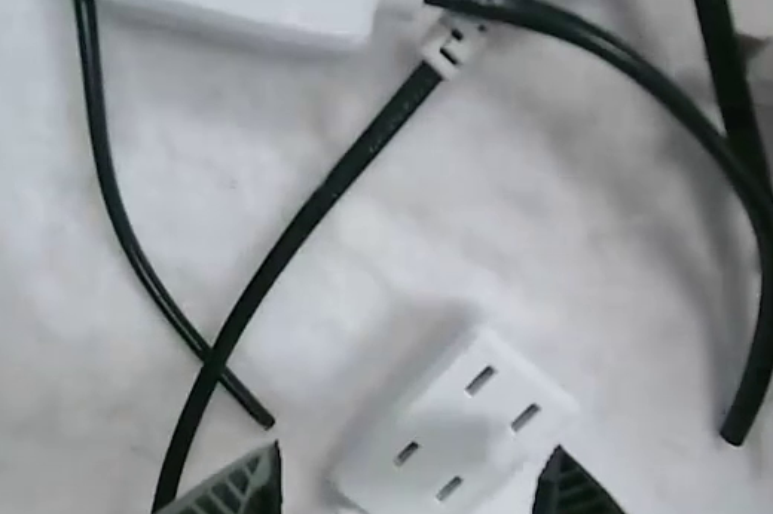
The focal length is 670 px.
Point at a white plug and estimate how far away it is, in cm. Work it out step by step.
Location: (471, 409)
Opposite edges: (393, 383), (498, 488)
Size in pixels = √((498 - 393)² + (488 - 383)²) = 148 px
True size ≈ 3.4 cm
Distance from the camera = focal length × true size / size in pixels = 670 × 3.4 / 148 = 15.4 cm
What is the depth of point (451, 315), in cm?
14.9
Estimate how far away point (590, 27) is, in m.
0.12
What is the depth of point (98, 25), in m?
0.13
